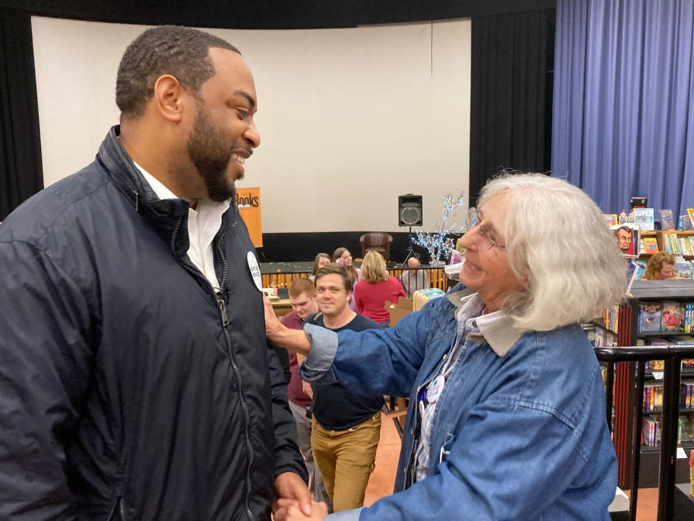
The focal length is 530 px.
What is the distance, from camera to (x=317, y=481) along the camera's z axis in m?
3.12

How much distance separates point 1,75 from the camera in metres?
9.99

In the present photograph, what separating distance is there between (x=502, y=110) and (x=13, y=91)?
31.6 ft

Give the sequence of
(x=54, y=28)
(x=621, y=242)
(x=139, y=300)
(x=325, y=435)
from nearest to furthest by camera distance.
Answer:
1. (x=139, y=300)
2. (x=621, y=242)
3. (x=325, y=435)
4. (x=54, y=28)

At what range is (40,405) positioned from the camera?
821 mm

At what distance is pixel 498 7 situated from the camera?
10.3 metres

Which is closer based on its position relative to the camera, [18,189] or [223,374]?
[223,374]

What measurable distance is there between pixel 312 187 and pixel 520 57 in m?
5.08

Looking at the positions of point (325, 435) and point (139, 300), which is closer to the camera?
point (139, 300)

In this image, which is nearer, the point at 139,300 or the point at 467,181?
the point at 139,300

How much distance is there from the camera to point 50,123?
34.6 feet

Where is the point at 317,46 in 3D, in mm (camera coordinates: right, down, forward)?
(-642, -4643, 11590)

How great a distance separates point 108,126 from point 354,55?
539 centimetres

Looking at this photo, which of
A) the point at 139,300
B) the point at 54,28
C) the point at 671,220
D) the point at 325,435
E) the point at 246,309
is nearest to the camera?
the point at 139,300

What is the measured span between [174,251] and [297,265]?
27.5ft

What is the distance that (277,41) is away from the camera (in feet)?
37.8

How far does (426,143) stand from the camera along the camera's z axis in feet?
38.4

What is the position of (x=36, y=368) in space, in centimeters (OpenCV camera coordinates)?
(-48, 17, 82)

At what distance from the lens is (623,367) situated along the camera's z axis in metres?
3.70

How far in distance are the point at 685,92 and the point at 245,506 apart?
10640 mm

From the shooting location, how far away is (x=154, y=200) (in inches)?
38.1

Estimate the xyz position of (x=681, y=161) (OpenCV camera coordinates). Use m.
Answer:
(5.83, -1.72, 9.34)

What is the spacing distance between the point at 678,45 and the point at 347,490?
9917mm
